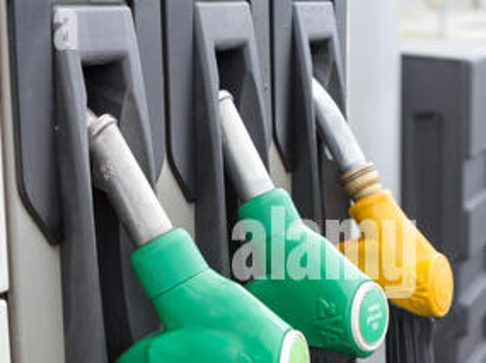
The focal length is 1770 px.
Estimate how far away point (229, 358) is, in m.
1.404
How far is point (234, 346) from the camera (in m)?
1.405
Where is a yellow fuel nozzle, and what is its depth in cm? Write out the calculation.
Pixel: (384, 225)
Edges: (312, 80), (433, 316)
Size in the image = sqrt((433 - 312)^2 + (316 - 80)^2) = 265 px
Actual size: about 25.7 cm
Distance = focal length * actual size / size in the image = 1770 * 25.7 / 265 = 171.7 cm
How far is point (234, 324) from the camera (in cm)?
141.3
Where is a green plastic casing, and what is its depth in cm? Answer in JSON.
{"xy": [212, 338], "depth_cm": 141.1}
